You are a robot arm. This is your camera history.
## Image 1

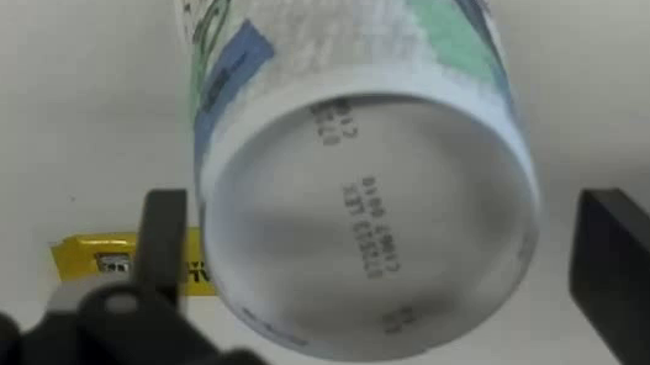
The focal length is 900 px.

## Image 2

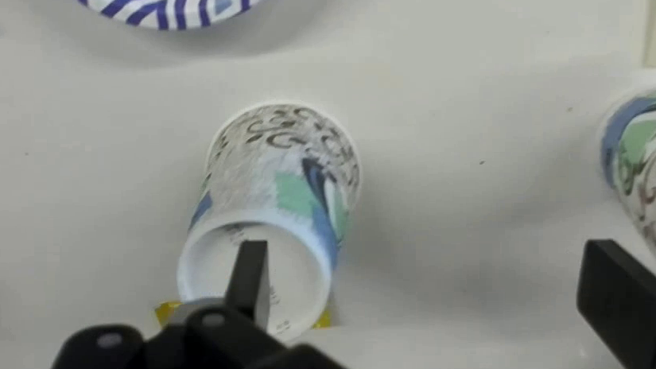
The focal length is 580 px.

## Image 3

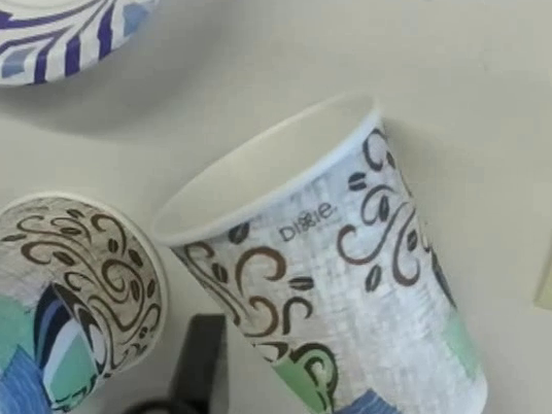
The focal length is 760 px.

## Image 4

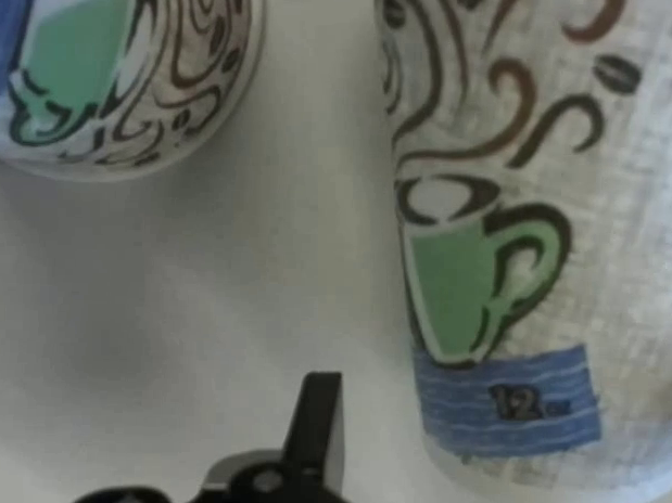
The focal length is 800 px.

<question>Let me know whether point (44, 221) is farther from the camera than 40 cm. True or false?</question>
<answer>False.</answer>
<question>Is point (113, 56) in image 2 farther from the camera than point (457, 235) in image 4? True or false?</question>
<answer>True.</answer>
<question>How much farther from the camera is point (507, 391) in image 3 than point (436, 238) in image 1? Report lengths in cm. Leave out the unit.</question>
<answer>13</answer>
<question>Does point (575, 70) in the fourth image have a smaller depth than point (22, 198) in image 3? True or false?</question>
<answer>True.</answer>
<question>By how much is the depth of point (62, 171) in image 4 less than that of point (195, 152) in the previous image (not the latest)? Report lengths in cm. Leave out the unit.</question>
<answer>11</answer>
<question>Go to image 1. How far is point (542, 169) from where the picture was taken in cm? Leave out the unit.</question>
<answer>29</answer>
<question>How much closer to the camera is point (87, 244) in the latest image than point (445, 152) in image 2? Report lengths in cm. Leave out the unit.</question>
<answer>11</answer>
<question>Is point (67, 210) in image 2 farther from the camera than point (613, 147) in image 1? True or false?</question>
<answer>True.</answer>
